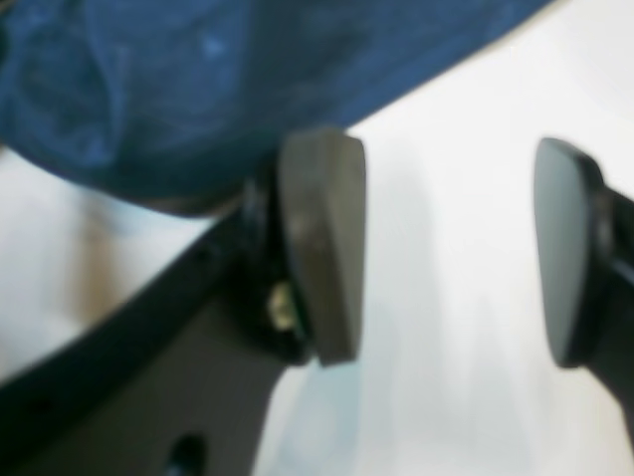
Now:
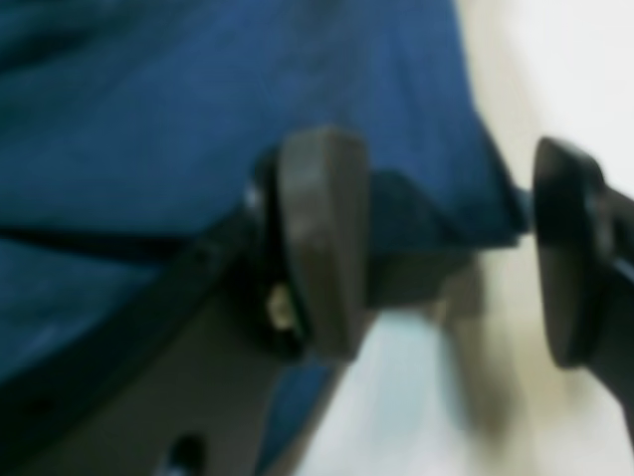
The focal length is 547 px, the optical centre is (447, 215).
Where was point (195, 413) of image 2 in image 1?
on the gripper
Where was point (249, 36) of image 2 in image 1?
[105, 158]
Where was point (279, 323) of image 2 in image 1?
on the gripper
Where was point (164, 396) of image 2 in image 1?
on the gripper
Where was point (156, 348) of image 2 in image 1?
on the gripper
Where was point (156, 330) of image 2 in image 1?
on the gripper
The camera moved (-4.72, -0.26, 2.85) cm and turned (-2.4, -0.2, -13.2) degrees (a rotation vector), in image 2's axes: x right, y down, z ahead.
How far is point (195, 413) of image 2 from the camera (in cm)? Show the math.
Same point in image 1: it moves with the camera, so can't triangulate
Depth by eye ~ 7.1 cm
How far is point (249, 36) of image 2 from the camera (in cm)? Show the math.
Same point in image 1: (105, 158)
Lens distortion: small
Corrected for the turn = (105, 158) rotated by (2.4, 0.2, 13.2) degrees = (130, 58)
Shift in x = 130 - 249 = -119 px
Pixels from centre = 130 - 447 = -317 px
Depth = (focal length * move right - pixels from centre * move ahead) / shift = (547 * (-4.72) - (-317) * 2.85) / (-119) = (-2581.84 - (-903.45)) / (-119) = -1678.39 / (-119) = 14.1 cm
